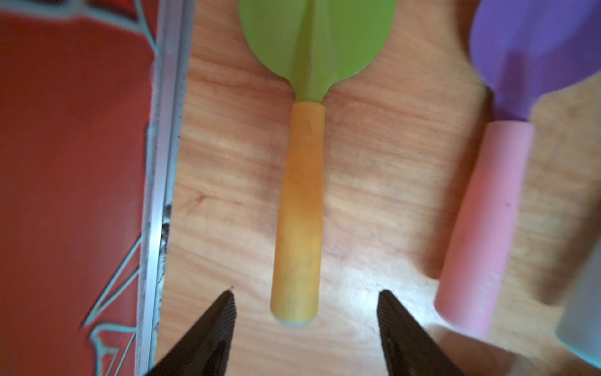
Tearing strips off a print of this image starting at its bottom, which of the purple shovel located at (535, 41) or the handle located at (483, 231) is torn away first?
the handle
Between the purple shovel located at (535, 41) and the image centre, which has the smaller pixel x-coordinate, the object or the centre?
the centre
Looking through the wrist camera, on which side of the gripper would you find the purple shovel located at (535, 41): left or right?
right
